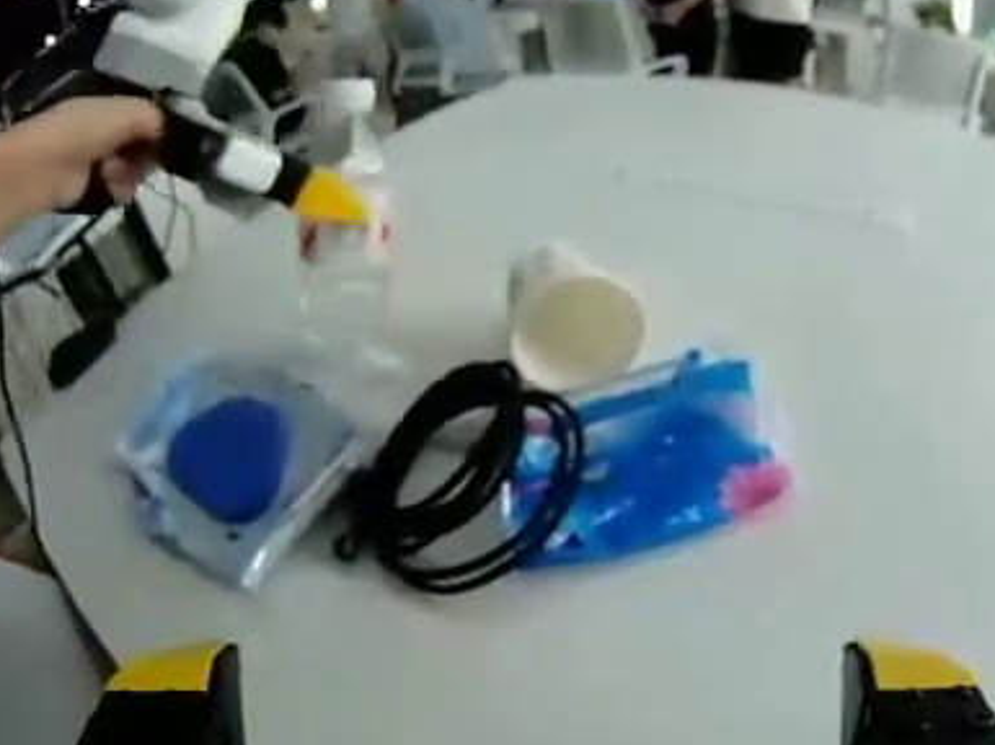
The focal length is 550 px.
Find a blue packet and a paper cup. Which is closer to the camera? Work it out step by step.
Blue packet: pixel (686, 461), depth ≈ 23.3 cm
Paper cup: pixel (575, 319), depth ≈ 28.1 cm
Compare the depths: 23.3 < 28.1
Closer to the camera: blue packet
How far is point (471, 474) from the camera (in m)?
0.213
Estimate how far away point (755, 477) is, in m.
0.228
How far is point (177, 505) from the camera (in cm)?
26.7
